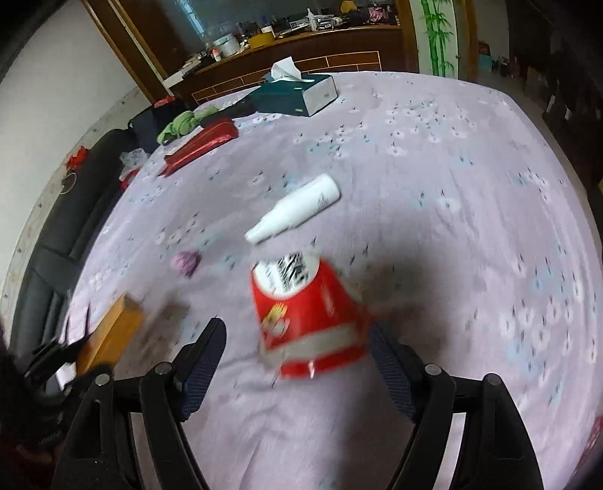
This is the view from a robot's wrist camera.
The physical width of the red carton comes out to 8.1 centimetres.
The image puts the red carton at a depth of 15.4 centimetres.
A straight line from the table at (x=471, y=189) to the red carton at (x=305, y=320) would be 21.7 centimetres long.
The camera depth at the table is 18.6 centimetres.
